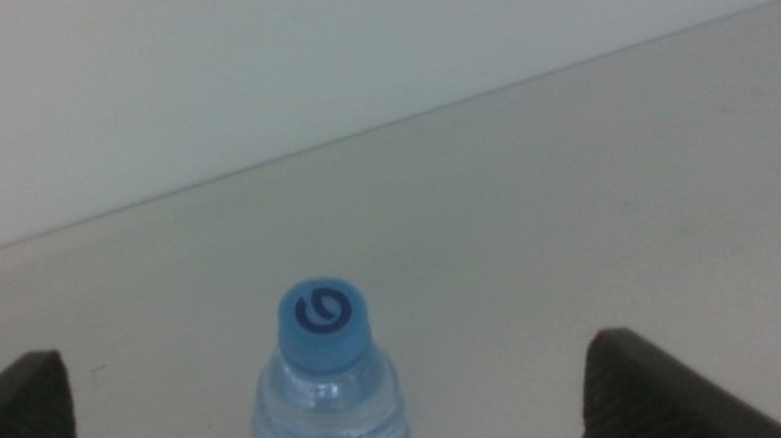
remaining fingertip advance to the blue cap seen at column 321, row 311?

~0.16 m.

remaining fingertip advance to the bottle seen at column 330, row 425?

~0.15 m.

